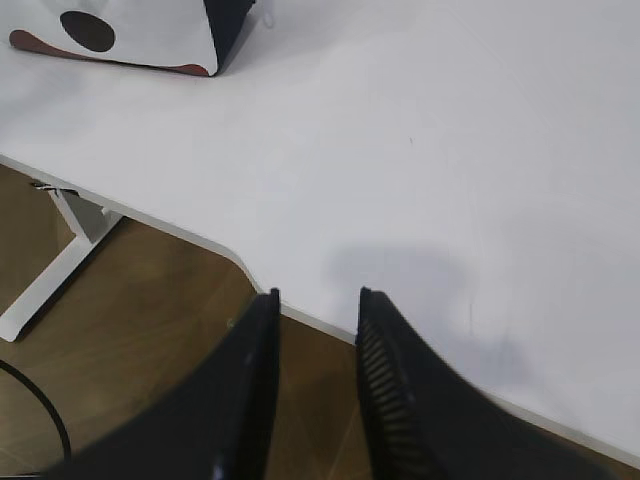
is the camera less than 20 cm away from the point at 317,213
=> No.
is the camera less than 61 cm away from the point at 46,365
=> No.
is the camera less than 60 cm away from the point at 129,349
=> No.
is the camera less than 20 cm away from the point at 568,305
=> No.
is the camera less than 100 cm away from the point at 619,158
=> Yes.
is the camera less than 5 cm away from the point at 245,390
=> No.
